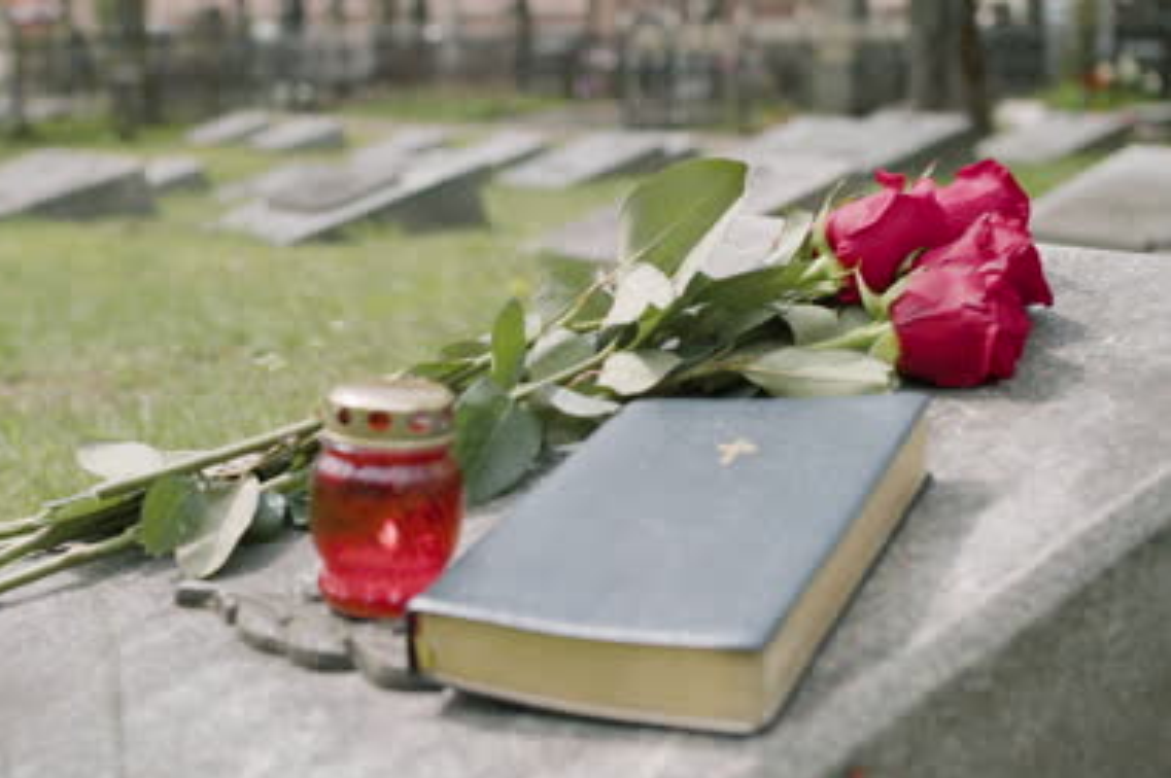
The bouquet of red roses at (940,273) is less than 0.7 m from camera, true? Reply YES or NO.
NO
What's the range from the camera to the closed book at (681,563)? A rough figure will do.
116 cm
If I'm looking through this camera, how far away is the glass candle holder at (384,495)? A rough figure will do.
119 cm
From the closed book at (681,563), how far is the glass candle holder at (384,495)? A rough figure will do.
15 cm
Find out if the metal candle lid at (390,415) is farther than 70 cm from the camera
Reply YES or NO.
YES
